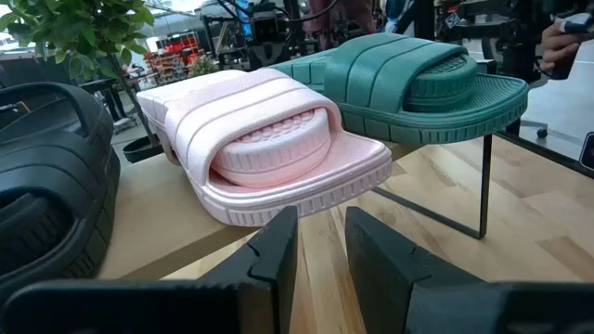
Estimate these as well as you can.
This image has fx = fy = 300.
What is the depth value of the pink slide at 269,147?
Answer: 14.5 centimeters
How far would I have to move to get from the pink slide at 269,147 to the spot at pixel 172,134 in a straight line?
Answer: 7.1 centimeters
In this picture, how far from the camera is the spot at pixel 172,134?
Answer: 17.9 centimeters
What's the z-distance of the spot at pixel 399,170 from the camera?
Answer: 48.3 centimeters
